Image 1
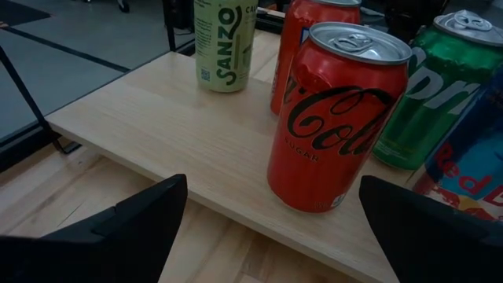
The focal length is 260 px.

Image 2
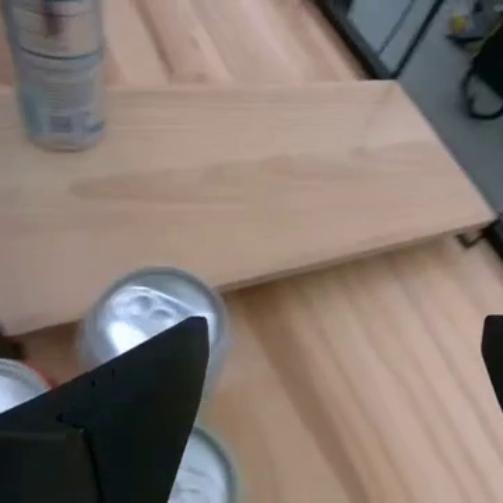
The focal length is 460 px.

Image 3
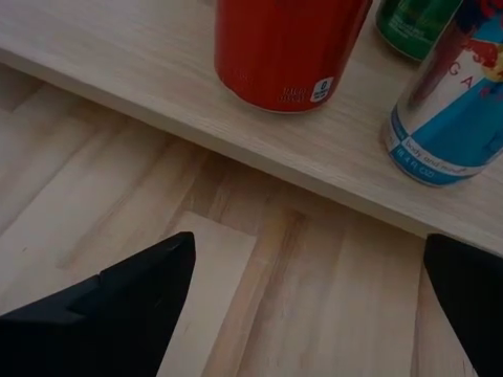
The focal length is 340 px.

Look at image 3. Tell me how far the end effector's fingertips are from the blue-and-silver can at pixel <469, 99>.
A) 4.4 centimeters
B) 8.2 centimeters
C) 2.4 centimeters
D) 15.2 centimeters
B
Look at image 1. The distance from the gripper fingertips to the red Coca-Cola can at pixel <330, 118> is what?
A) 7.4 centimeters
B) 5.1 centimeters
B
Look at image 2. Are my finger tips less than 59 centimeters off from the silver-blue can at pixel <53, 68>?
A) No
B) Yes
B
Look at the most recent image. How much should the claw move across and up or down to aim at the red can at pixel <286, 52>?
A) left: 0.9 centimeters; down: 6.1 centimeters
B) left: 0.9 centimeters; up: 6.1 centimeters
B
